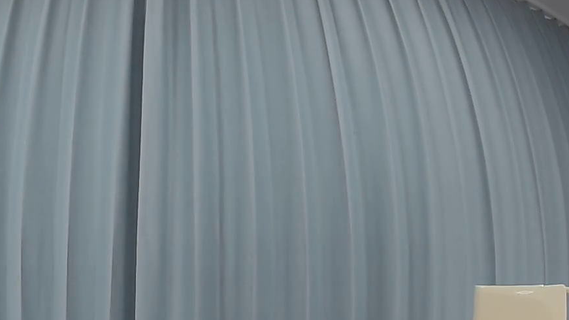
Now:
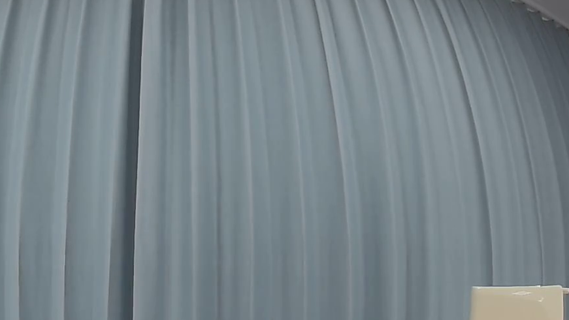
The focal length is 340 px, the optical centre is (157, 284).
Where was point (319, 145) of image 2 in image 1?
[321, 144]
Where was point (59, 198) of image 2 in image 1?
[61, 197]
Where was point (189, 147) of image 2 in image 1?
[191, 146]
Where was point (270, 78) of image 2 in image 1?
[272, 77]
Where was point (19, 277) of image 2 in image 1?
[21, 276]
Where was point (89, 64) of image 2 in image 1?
[91, 63]
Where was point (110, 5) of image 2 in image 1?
[111, 4]
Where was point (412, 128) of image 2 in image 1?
[415, 126]
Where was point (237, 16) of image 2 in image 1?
[239, 15]
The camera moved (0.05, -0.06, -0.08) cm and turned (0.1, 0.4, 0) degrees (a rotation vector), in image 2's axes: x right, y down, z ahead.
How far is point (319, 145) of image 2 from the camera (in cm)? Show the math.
Same point in image 1: (321, 144)
Lens distortion: too large to triangulate
Depth by eye ≈ 120.0 cm
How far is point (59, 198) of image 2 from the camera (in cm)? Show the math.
Same point in image 1: (61, 197)
Lens distortion: small
With the camera's turn undone = (61, 197) rotated by (-0.1, -0.4, 0) degrees = (58, 197)
Disparity in x = 58 − 59 = -1 px, too small to triangulate
Depth by eye ≈ 124.1 cm
